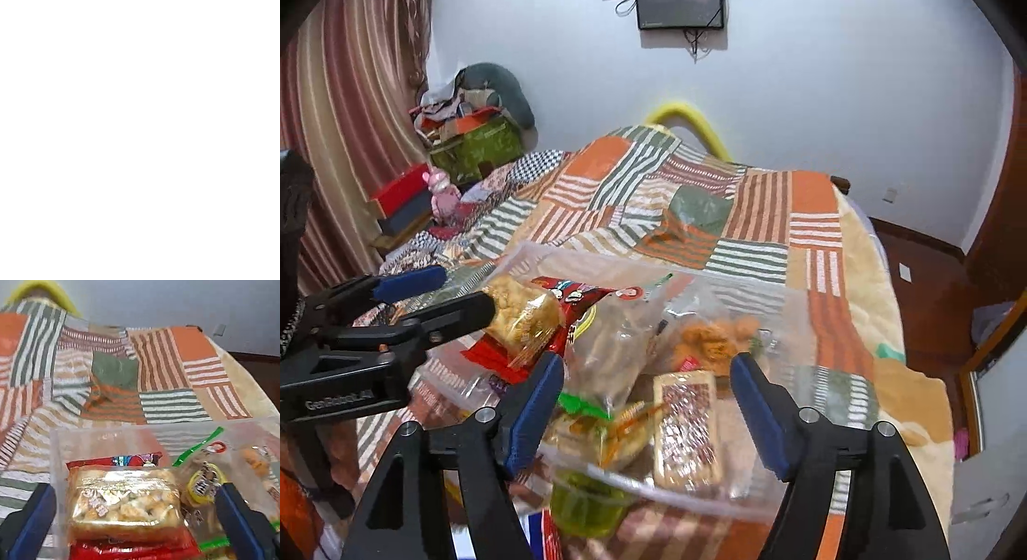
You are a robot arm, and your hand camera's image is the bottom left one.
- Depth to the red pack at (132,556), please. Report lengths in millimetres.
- 152 millimetres.
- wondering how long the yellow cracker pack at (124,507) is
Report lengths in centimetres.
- 7.4 centimetres.
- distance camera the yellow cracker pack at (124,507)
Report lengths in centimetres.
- 15.4 centimetres.
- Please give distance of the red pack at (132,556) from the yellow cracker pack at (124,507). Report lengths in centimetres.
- 3.6 centimetres.
